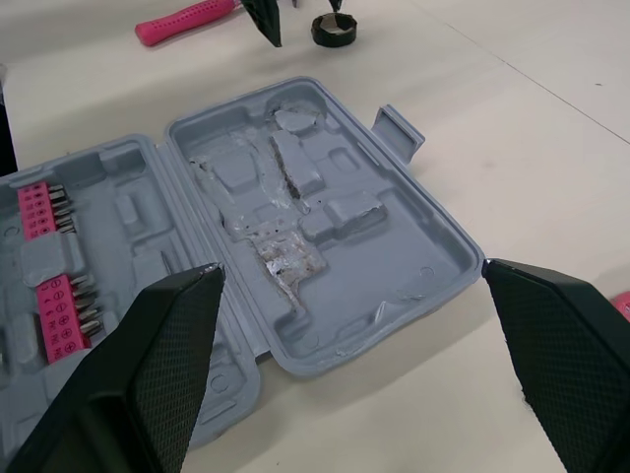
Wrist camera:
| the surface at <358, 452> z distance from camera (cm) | 16.9 |
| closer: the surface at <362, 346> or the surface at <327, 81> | surface at <362, 346> |
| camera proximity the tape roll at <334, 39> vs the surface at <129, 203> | surface at <129, 203> |
